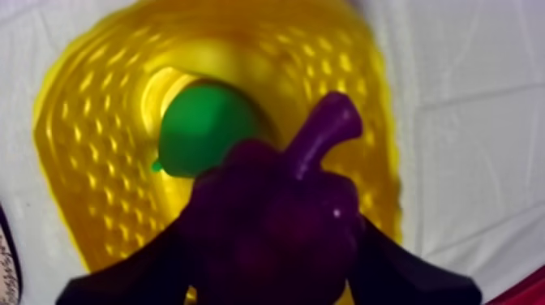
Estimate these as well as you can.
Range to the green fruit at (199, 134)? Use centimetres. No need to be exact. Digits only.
19
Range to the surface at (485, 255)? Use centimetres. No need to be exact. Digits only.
31
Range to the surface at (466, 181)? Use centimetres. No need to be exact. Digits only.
28
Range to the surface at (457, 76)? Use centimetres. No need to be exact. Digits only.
25
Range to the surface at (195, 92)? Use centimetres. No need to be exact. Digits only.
19
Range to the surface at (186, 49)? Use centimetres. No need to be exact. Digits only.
19
